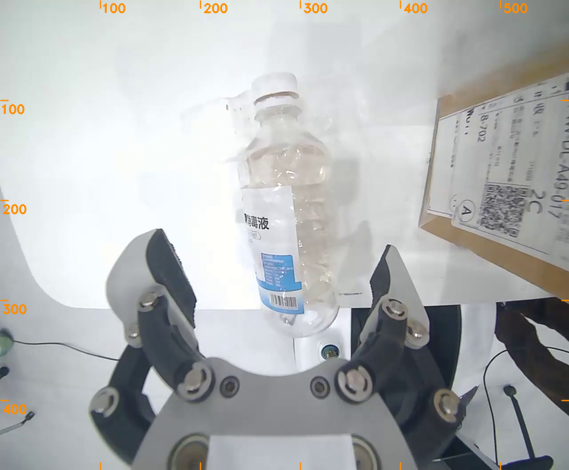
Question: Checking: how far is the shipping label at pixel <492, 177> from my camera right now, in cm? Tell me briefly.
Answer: In camera coordinates, the shipping label at pixel <492, 177> has a depth of 11.8 cm.

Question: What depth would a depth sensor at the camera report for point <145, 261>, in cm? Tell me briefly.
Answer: Point <145, 261> appears at a camera distance of 9.5 cm.

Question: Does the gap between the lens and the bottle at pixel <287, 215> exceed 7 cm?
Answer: Yes.

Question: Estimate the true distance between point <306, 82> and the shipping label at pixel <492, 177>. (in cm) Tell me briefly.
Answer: The straight-line distance between point <306, 82> and the shipping label at pixel <492, 177> is 14.2 cm.

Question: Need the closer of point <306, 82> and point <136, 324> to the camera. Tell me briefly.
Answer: Out of point <306, 82> and point <136, 324>, closest to the camera is point <136, 324>.

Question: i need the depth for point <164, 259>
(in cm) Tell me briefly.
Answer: From the viewpoint of this photo, point <164, 259> is 10.7 cm away.

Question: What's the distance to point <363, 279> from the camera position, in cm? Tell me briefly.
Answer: Seen from the camera, point <363, 279> lies at a depth of 21.3 cm.

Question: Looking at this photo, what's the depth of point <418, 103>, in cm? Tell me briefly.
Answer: Point <418, 103> lies at roughly 16.2 cm from the camera.

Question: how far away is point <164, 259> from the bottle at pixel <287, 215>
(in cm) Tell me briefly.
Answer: The segment joining the bottle at pixel <287, 215> and point <164, 259> has a length of 7.4 cm.

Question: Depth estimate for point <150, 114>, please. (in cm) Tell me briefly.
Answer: Point <150, 114> has a depth from the camera of 17.2 cm.

